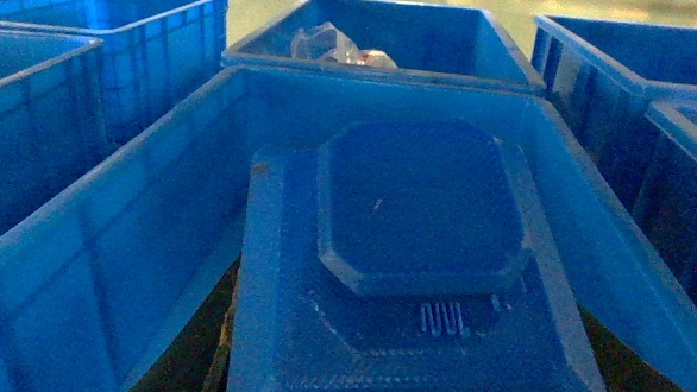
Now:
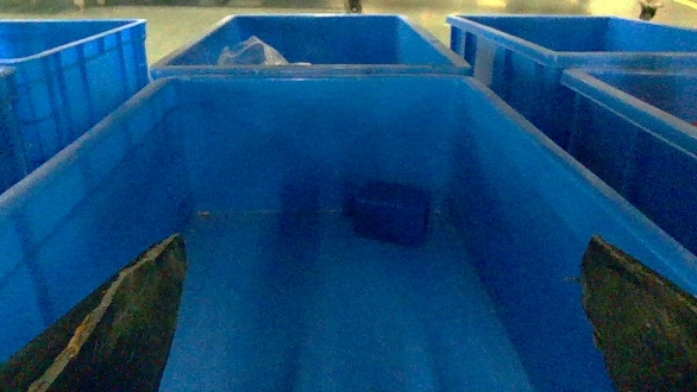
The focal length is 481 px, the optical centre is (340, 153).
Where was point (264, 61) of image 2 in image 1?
[335, 48]
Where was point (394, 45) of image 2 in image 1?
[472, 44]
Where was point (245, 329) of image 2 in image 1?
hidden
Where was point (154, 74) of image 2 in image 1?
[225, 61]
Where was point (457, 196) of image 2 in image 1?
hidden
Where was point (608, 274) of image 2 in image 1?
on the gripper
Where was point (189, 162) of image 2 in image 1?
[250, 148]
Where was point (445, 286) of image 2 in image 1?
hidden
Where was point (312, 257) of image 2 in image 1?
hidden
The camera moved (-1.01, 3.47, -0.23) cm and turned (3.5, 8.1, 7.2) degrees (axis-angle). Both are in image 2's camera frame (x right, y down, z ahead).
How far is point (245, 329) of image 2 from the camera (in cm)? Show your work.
Same point in image 1: hidden, so can't triangulate
Depth ≈ 38.0 cm
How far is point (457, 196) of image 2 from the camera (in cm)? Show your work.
Same point in image 1: hidden, so can't triangulate
Depth ≈ 48.0 cm
